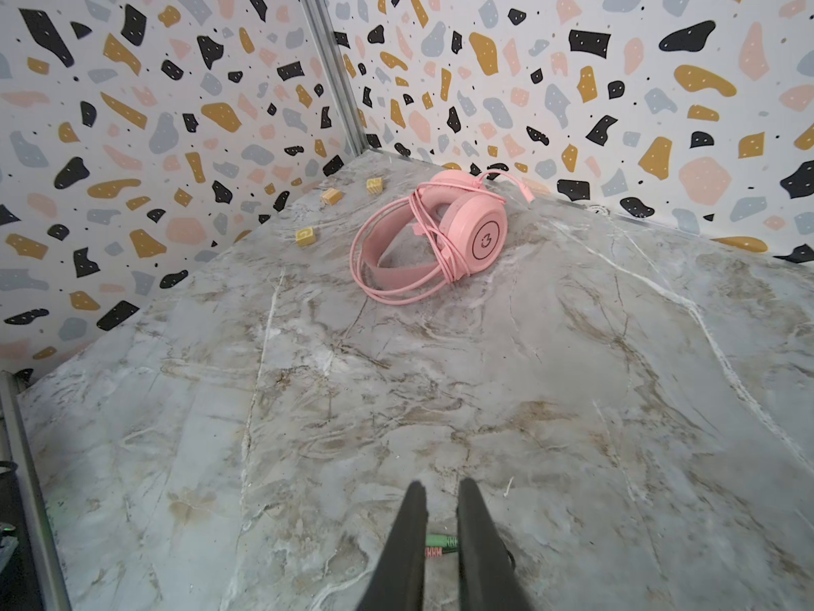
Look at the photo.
The left/right gap between the gripper fingers and the pink headphones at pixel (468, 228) measures thirty-seven millimetres right.
The image puts the pink headphones at a depth of four hundred nineteen millimetres.
